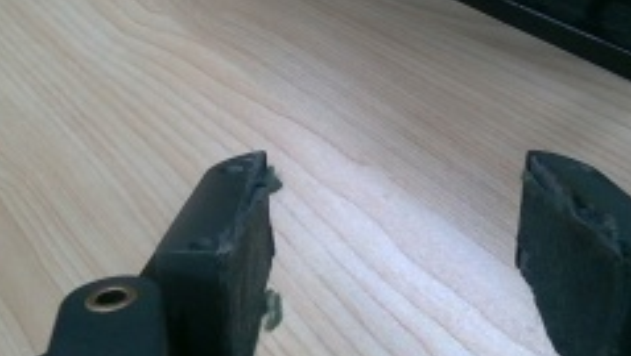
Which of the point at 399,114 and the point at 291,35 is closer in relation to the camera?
the point at 399,114

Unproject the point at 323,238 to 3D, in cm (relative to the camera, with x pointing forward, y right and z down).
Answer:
(21.6, 0.3, 2.3)

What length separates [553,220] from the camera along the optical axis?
0.088 m

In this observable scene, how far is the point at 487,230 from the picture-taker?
200 millimetres

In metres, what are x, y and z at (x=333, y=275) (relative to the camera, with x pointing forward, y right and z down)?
(0.207, 0.007, 0.035)

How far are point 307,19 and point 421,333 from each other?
0.163 metres

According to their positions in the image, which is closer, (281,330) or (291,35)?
(281,330)

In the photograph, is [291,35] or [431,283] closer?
[431,283]

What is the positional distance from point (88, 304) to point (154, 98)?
223 millimetres

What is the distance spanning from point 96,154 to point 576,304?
9.31 inches

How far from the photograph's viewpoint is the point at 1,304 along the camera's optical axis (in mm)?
241

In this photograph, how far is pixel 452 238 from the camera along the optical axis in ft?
0.662

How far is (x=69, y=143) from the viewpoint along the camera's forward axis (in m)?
0.279

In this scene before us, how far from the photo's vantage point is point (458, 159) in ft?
0.716

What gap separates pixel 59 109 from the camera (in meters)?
0.294

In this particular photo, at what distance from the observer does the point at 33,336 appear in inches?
9.00

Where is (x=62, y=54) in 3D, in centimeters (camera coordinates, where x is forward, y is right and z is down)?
(31.7, -13.6, -6.7)

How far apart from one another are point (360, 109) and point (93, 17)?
0.177 m

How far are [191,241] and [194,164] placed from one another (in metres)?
0.182

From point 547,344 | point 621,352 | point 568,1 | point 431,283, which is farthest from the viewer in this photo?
point 568,1

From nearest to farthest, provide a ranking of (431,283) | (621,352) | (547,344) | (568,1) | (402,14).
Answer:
(621,352)
(547,344)
(431,283)
(568,1)
(402,14)

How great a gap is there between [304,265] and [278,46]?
11.6 cm

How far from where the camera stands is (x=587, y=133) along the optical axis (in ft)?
0.686
